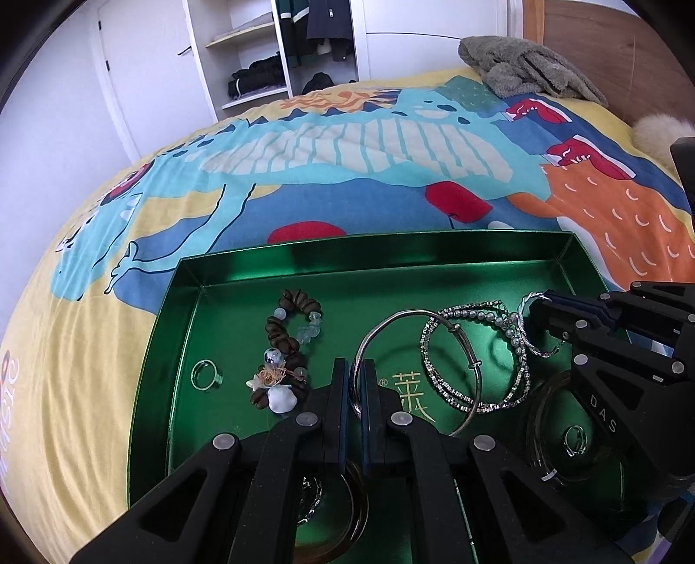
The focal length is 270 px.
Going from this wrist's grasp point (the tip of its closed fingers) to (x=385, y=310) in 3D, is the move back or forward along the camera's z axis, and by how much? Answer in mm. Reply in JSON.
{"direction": "forward", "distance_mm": 32}

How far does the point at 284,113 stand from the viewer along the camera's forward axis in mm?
479

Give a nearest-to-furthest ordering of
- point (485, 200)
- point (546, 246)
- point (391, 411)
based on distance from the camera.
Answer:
point (391, 411) → point (546, 246) → point (485, 200)

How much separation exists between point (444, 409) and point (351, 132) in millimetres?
361

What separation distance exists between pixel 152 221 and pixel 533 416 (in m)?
0.434

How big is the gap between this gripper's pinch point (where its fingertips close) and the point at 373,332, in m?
0.019

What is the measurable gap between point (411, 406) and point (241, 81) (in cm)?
153.0

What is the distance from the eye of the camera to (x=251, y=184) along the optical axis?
271mm

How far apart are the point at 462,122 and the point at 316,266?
0.389m

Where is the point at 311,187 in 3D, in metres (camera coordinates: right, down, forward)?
(-0.040, -0.105, 0.244)

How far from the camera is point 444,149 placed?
279mm

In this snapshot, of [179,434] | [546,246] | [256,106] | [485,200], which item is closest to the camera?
[179,434]

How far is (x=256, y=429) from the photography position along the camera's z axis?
127 millimetres

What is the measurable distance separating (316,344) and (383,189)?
151mm

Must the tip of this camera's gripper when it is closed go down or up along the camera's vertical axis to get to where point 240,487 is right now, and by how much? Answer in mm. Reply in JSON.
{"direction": "down", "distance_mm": 22}

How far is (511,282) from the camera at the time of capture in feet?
0.543

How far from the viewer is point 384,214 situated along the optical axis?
208 mm

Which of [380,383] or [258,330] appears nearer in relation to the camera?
[380,383]

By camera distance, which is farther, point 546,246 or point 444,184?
point 444,184

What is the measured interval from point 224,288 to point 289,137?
0.956 ft

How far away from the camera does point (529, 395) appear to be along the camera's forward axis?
0.121 m

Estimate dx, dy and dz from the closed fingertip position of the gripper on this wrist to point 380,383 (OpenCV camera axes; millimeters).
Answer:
(15, 12, 7)

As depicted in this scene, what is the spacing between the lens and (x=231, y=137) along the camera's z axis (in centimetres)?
42.5

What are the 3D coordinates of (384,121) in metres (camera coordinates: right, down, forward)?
(0.049, -0.276, 0.357)

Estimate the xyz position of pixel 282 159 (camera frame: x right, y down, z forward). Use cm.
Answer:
(-8.9, -17.2, 29.9)

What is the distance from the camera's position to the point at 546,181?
0.231 meters

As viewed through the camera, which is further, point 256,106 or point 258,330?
point 256,106
